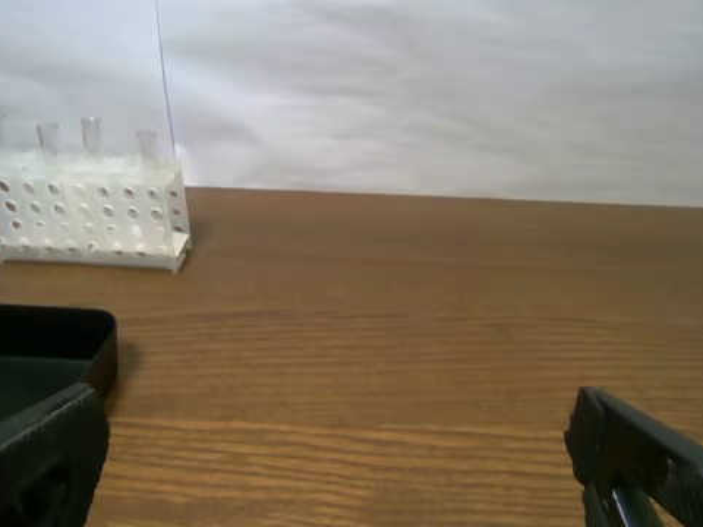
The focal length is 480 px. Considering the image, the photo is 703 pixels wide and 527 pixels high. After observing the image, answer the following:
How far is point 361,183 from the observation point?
63.6 centimetres

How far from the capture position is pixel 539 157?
62.3cm

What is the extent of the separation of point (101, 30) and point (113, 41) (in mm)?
16

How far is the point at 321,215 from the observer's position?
57.3 centimetres

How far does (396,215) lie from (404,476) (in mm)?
353

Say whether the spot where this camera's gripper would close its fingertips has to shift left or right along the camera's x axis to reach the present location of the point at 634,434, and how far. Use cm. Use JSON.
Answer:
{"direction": "right", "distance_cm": 5.0}

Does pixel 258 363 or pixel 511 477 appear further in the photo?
pixel 258 363

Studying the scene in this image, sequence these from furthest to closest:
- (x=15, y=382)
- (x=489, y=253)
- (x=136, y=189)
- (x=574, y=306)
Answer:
(x=489, y=253) → (x=574, y=306) → (x=136, y=189) → (x=15, y=382)

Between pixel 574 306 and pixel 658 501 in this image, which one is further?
pixel 574 306

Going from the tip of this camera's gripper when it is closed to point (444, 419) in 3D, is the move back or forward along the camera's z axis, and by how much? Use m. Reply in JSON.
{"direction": "forward", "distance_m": 0.225}

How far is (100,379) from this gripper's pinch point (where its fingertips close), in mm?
258

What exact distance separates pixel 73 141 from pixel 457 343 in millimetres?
527

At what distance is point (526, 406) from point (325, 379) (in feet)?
0.47

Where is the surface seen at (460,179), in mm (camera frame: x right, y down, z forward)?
(143, -111, 636)

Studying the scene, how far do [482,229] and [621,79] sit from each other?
0.791 feet

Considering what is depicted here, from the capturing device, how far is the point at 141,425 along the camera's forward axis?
30.1 centimetres

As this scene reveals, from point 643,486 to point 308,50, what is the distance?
0.55 metres

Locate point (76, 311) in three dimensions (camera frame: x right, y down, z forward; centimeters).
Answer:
(-19.0, 3.3, 32.5)

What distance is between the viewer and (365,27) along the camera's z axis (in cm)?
53.5

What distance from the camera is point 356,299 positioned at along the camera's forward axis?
17.14 inches

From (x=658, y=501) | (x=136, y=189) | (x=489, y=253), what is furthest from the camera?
(x=489, y=253)

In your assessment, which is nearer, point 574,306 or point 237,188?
point 574,306

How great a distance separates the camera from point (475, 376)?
0.36 m

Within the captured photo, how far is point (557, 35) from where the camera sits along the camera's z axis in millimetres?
547

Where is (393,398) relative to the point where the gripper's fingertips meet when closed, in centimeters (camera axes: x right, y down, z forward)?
(3.2, 6.3, 23.7)

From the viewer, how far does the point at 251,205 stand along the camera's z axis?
585 mm

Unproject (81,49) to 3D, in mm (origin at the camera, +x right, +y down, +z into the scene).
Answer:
(-308, -245, 536)
